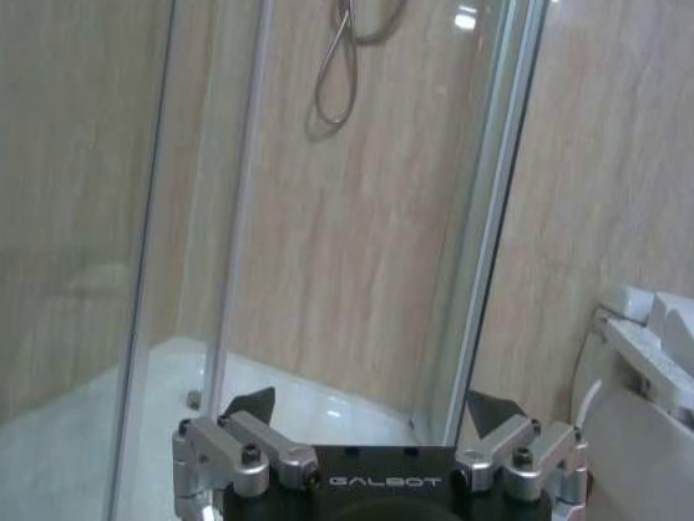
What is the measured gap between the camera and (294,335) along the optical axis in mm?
1215

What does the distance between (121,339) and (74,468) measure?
0.13 meters

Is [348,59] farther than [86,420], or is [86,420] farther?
[348,59]

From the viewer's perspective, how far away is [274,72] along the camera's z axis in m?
1.18

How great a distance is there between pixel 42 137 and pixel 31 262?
0.11 meters

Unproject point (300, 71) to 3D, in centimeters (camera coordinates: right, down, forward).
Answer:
(-13.4, -40.5, 117.0)

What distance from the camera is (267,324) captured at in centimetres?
122.1

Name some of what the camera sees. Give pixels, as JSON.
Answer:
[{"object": "glass shower enclosure", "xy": [196, 212]}]

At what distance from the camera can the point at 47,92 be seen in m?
0.45

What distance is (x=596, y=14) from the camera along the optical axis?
105.7cm

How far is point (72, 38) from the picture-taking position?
0.45 m

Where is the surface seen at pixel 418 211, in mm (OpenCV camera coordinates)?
(198, -104, 1147)

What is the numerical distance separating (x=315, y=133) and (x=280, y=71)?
0.548ft

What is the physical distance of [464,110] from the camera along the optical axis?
1.07 m

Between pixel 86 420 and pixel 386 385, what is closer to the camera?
pixel 86 420

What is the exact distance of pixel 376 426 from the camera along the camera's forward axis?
1.14m

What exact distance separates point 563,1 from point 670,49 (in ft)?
0.91
